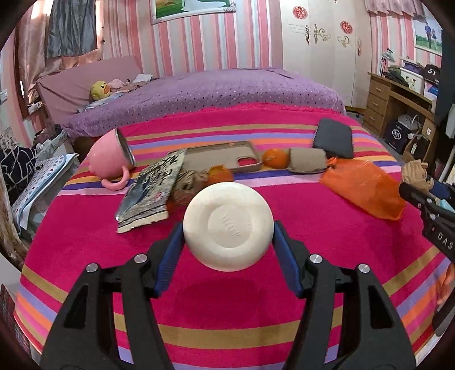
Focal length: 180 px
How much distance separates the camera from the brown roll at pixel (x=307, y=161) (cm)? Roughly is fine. Around 23 centimeters
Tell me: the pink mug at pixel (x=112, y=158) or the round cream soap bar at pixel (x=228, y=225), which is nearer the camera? The round cream soap bar
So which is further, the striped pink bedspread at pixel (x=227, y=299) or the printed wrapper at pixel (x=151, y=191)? The printed wrapper
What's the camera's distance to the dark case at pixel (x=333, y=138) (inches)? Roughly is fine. Around 11 inches
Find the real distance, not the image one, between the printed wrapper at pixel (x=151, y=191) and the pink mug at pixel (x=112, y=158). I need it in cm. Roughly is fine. Around 11 centimeters
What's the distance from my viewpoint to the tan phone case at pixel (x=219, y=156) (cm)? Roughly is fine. Around 28 centimeters
